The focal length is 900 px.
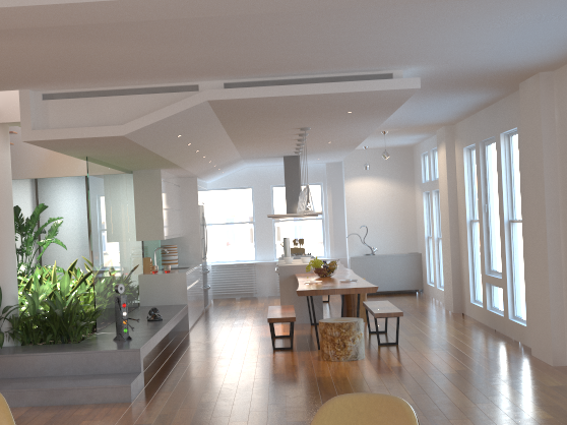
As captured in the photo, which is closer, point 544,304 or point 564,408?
point 564,408

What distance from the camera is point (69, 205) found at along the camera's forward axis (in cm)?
1314

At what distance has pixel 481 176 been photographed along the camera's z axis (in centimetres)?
1156

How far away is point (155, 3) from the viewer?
15.2 ft

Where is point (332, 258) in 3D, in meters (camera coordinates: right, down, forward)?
(0.94, 0.89, 17.39)

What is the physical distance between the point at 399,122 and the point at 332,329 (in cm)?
404

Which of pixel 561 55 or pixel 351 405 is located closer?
pixel 351 405

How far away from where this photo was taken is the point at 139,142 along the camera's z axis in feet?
27.8

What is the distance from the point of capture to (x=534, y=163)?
8699 mm

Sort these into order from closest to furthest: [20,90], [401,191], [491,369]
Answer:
[20,90]
[491,369]
[401,191]

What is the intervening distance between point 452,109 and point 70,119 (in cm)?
511

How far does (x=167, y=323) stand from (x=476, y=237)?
4.61m

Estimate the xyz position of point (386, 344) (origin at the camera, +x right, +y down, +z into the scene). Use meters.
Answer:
(1.16, 1.49, 10.24)

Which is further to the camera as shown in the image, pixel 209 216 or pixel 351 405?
pixel 209 216

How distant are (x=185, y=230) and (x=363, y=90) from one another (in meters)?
7.78

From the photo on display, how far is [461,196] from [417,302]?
109 inches

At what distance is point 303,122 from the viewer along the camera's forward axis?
9879 mm

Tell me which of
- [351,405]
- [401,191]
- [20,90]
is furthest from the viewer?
[401,191]

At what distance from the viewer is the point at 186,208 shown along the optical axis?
14982 millimetres

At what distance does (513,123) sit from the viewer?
32.4 ft

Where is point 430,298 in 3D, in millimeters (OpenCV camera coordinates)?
(2510, 1474, 15558)

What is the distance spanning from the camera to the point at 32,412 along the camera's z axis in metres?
7.30

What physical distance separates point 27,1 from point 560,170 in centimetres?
544
